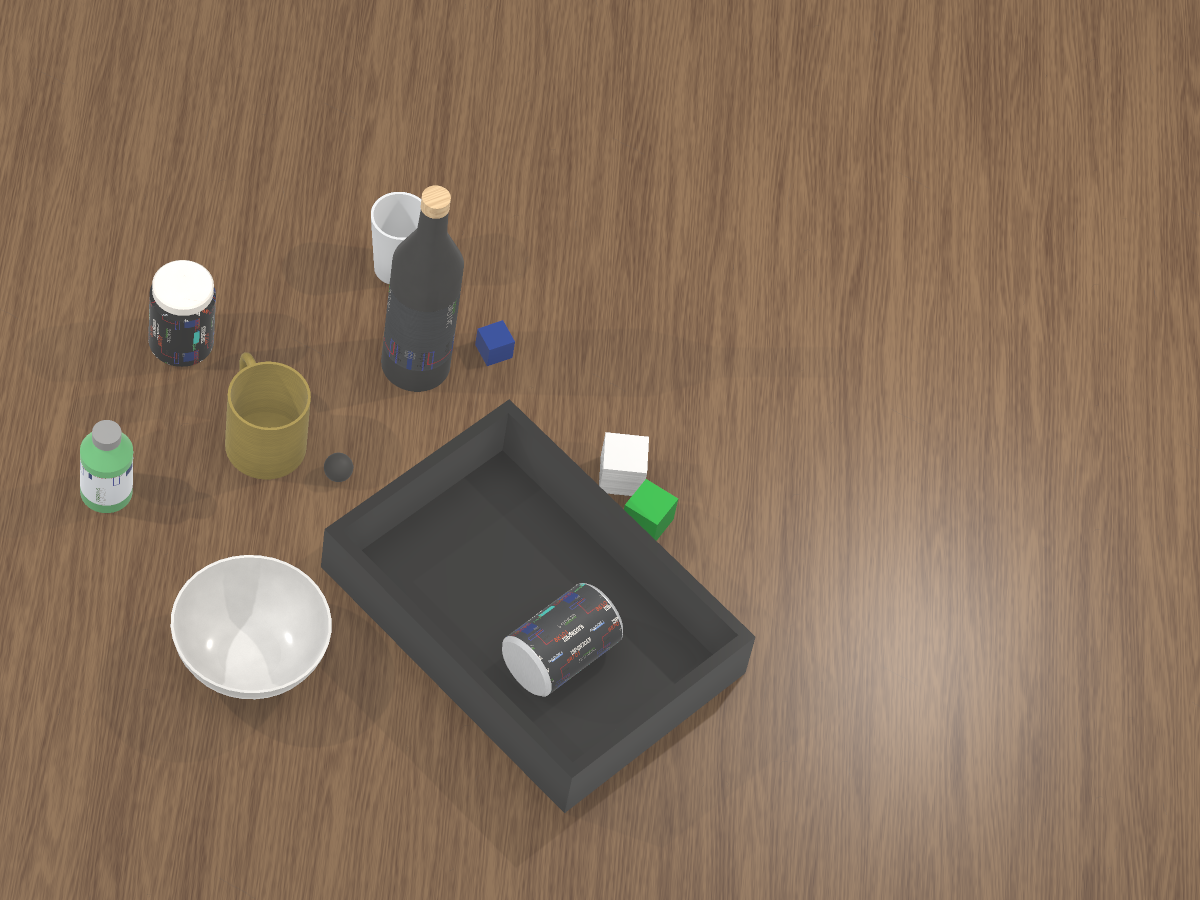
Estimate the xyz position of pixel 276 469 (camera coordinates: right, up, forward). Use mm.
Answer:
(-344, -21, 4098)

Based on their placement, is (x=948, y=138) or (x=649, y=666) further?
(x=948, y=138)

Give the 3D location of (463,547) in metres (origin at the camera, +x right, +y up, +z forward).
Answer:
(-0.145, -0.103, 4.088)

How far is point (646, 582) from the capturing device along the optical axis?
13.364 feet

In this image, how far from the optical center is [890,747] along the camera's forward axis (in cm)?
401.4

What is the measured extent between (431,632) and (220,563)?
23.2 centimetres

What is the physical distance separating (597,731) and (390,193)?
0.658m

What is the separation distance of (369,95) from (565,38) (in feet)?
0.815

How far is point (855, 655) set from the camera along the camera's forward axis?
4071 millimetres

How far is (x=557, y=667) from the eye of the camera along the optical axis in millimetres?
3950

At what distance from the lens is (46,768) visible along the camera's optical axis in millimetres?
3892

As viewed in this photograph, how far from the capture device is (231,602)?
400.3 centimetres

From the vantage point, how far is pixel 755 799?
396.2 centimetres

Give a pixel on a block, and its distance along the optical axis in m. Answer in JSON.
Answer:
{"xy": [623, 463], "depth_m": 4.116}

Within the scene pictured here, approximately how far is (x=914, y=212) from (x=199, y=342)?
84.7 centimetres

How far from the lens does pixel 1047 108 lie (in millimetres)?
4513

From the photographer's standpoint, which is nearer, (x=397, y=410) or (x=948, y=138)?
(x=397, y=410)

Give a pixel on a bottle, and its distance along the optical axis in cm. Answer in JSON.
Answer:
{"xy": [106, 468], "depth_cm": 399.9}
